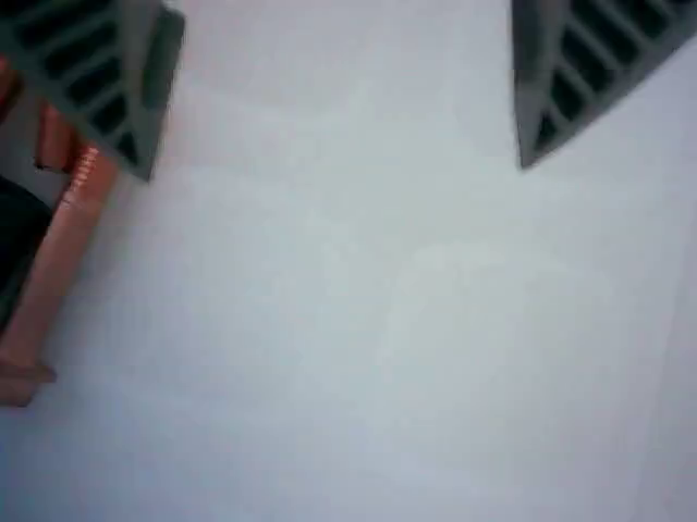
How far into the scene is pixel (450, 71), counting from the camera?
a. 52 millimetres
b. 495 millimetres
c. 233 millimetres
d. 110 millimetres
c
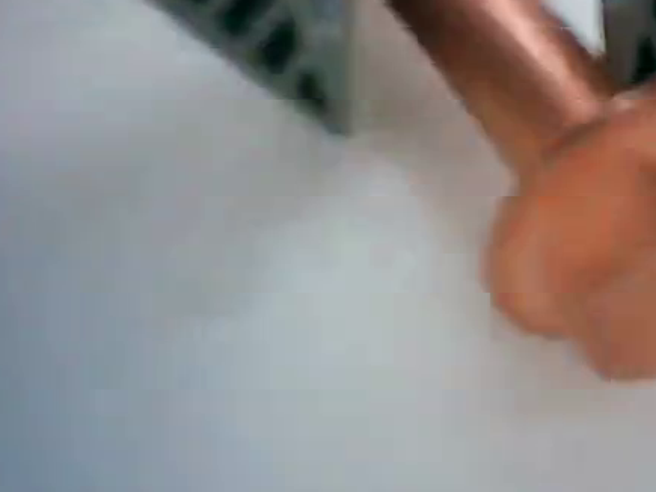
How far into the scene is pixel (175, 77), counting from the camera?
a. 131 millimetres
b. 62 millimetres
a
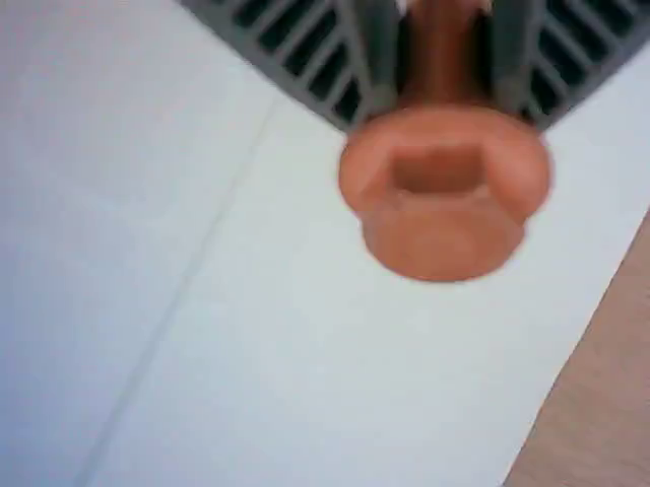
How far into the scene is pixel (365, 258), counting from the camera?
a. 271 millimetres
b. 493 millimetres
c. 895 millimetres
a
